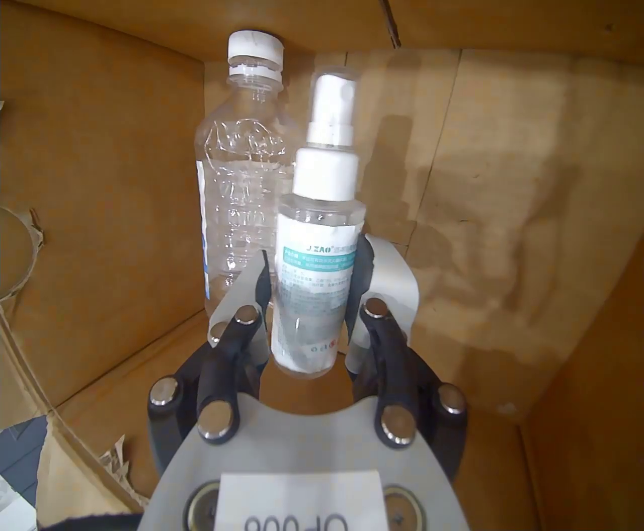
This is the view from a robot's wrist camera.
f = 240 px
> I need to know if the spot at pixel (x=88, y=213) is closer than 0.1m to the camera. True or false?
false
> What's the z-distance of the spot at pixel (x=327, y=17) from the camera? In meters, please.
The spot at pixel (x=327, y=17) sits about 0.112m away.
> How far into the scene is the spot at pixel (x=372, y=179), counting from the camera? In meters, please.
I'd say 0.150m.
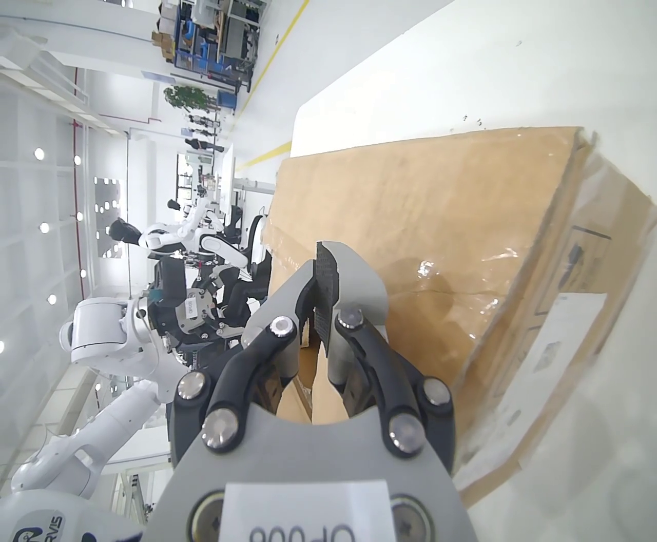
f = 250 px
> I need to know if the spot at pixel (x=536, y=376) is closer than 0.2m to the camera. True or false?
true
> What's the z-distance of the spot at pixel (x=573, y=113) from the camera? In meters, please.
The spot at pixel (x=573, y=113) sits about 0.166m away.
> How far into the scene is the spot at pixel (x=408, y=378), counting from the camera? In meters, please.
I'd say 0.074m.
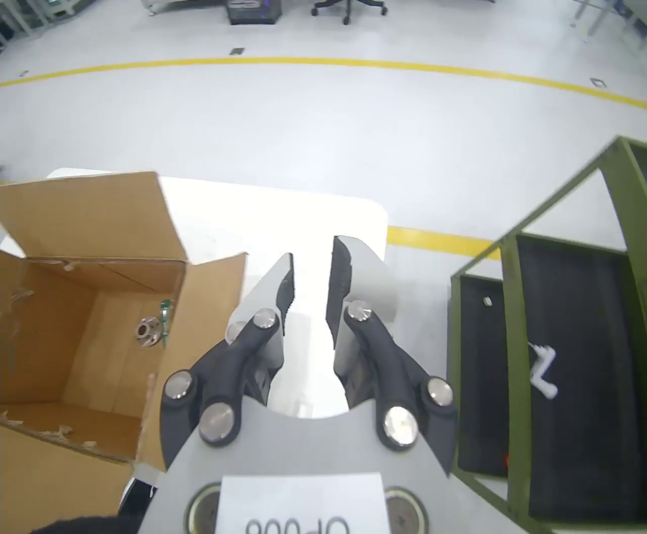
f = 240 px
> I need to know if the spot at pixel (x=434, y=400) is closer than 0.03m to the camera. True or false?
false
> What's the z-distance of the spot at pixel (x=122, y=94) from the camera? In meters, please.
The spot at pixel (x=122, y=94) sits about 1.822m away.
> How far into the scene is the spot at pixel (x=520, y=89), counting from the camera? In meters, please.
I'd say 1.584m.
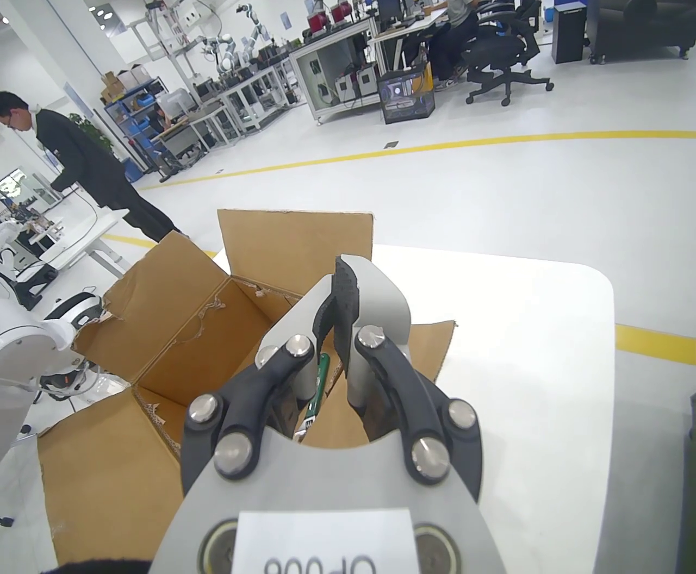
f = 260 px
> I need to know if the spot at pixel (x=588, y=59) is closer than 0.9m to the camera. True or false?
false
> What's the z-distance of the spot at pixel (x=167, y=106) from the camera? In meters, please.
The spot at pixel (x=167, y=106) sits about 4.490m away.
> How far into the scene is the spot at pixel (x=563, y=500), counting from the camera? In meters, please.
I'd say 0.249m.
